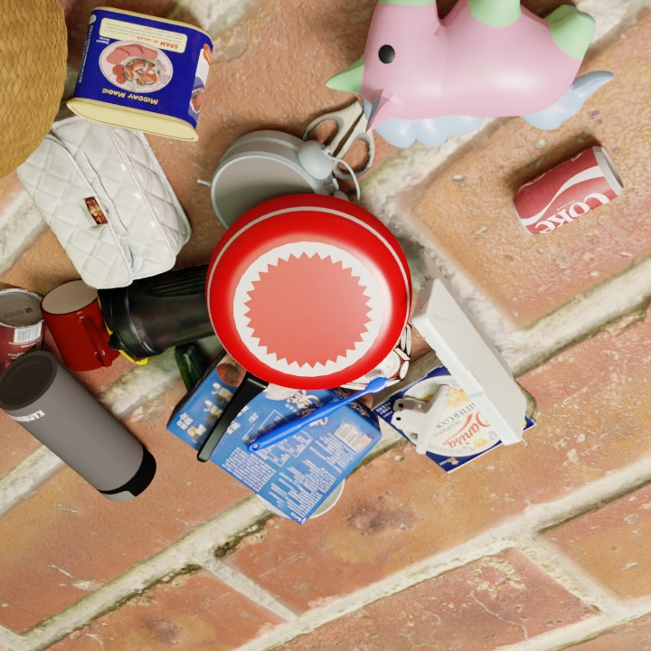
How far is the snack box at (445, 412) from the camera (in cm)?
100.1
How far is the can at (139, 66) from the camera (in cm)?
75.8
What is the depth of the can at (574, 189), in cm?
80.3
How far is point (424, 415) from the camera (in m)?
0.943
